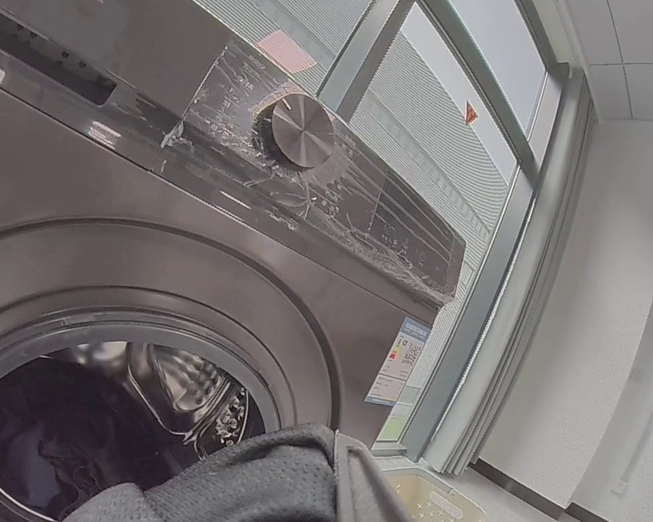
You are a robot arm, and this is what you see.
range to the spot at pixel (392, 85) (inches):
52.1
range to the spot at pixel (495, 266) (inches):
80.9
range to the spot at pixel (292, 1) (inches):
40.5
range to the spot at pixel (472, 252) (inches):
78.8
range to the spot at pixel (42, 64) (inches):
6.2
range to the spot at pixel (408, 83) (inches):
54.2
